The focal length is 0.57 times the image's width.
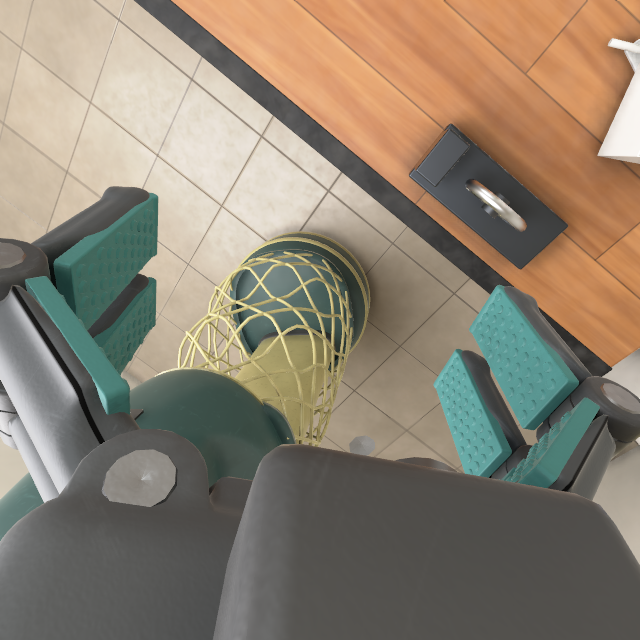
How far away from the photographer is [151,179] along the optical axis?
1579 mm

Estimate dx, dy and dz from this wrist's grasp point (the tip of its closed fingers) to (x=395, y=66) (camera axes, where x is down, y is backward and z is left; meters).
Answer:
(-0.414, -0.491, -0.125)

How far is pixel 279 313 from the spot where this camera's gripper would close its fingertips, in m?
1.330

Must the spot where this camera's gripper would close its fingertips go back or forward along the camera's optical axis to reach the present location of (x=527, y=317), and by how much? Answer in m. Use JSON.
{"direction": "back", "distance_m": 0.021}

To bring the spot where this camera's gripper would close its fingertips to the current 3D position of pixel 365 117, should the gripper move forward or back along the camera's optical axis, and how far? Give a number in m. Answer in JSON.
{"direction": "forward", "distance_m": 0.530}

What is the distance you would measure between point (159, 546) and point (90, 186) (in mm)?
1979

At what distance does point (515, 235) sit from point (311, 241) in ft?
2.760

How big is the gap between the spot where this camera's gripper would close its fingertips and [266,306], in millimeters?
1336

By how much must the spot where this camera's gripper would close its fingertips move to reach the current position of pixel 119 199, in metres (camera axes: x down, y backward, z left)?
(-0.027, 0.034, 0.053)

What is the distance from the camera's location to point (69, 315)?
0.066 m

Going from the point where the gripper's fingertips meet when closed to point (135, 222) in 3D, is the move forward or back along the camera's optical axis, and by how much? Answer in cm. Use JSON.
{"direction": "back", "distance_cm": 3.6}

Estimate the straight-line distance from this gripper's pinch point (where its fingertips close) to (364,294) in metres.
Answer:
1.309

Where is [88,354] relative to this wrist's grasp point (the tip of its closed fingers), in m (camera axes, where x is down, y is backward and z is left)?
(0.011, 0.076, 0.036)

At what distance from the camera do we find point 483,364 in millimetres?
141

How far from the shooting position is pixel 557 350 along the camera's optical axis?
103 mm

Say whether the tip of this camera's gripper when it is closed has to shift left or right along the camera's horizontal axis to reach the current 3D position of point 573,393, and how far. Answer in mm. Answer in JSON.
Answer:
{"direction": "right", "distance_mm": 65}

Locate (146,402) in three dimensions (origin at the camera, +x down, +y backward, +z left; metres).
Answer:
(0.135, -0.619, 0.283)

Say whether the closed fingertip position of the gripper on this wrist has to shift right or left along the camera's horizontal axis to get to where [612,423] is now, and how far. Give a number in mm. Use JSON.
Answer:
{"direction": "right", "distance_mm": 68}

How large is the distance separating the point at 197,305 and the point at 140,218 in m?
1.756

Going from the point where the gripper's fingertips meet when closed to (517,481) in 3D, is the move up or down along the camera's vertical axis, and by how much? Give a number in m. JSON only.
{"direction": "down", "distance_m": 0.037}
